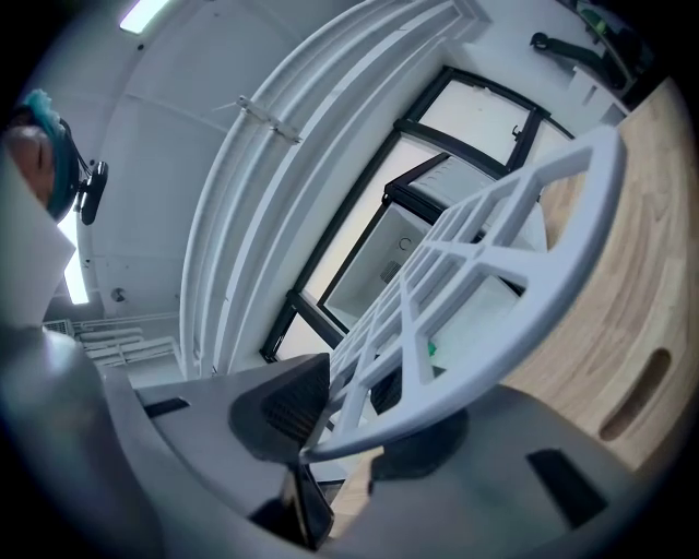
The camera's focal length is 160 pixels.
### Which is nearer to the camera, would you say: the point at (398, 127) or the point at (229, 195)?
The point at (229, 195).

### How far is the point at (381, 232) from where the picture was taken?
469 mm.

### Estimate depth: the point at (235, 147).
567 mm.

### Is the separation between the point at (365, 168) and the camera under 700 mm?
No.

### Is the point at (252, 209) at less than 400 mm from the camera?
No.

